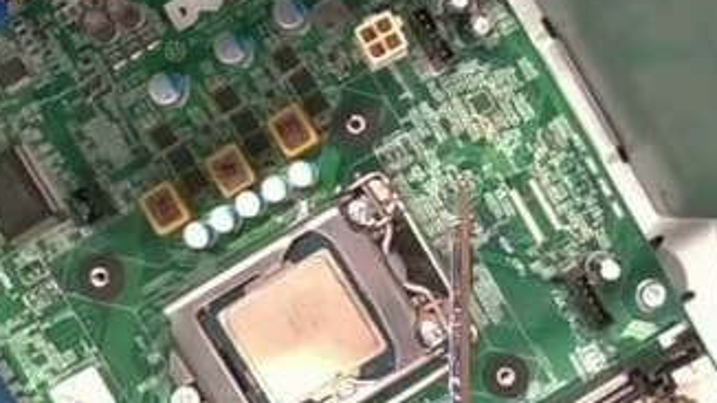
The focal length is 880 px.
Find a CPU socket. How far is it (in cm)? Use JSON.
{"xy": [328, 316], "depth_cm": 21.8}
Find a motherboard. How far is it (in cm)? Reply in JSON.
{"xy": [80, 280], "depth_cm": 22.0}
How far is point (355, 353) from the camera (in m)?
0.218
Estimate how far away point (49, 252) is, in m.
0.219
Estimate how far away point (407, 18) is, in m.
0.222
